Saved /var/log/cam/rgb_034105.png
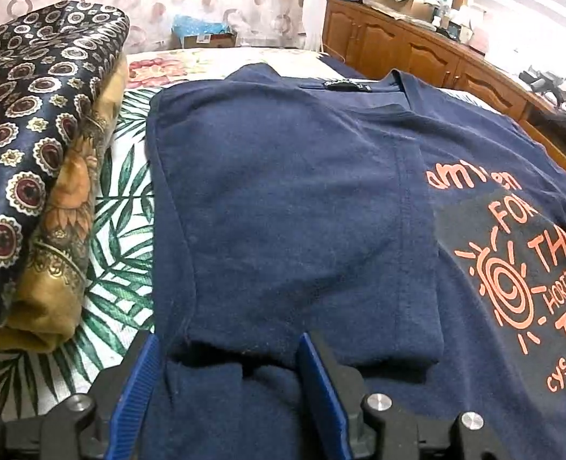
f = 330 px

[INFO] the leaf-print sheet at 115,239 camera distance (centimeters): 15.0
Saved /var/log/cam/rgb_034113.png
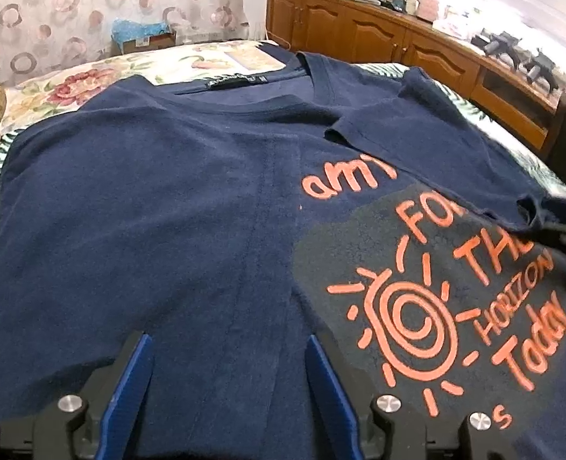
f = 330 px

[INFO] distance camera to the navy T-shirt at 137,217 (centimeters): 14.6
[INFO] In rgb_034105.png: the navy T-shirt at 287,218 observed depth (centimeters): 15.8
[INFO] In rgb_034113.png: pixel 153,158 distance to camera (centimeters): 17.5
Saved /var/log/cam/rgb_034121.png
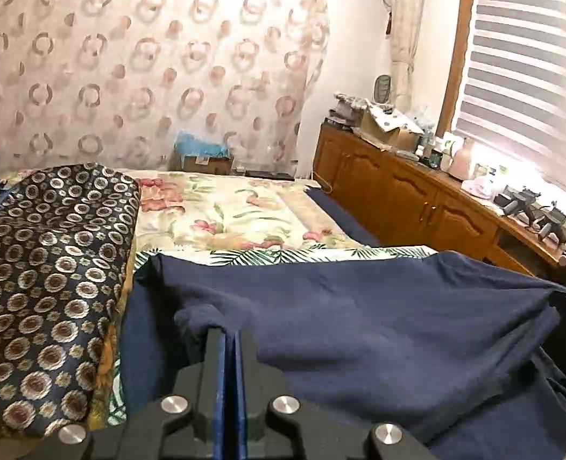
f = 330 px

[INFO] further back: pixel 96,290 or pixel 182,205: pixel 182,205
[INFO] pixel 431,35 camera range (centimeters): 183.9
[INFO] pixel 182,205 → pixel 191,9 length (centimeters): 134.9
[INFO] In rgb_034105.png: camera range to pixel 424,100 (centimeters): 35.3
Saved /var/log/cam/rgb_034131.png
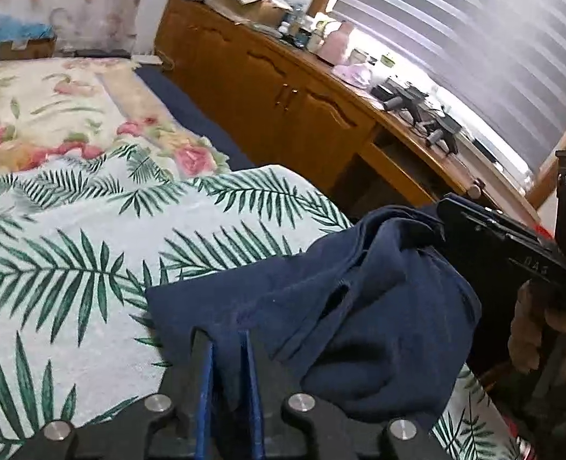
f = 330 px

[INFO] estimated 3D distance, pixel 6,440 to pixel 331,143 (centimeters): 129.7
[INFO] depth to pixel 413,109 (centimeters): 121.4
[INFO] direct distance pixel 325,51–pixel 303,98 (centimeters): 35.0
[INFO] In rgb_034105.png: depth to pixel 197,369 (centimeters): 10.5
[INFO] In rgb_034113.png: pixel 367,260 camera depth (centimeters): 16.0
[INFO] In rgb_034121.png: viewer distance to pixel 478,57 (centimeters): 161.5
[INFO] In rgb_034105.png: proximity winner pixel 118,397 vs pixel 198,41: pixel 118,397
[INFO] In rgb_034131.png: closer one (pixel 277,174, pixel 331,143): pixel 277,174
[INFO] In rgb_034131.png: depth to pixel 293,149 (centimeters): 138.4
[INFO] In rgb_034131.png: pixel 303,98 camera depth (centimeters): 128.8
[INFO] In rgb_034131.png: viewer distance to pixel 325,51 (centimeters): 140.4
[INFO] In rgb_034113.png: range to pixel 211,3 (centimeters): 167.0
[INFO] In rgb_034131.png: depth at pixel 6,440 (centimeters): 8.8
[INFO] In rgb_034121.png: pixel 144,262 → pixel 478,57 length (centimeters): 221.9
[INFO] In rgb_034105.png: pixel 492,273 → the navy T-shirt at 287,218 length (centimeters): 13.5
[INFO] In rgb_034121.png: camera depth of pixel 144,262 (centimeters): 33.3
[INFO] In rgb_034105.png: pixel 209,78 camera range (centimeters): 100.4
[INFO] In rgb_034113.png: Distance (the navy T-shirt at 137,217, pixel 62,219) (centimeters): 3.9
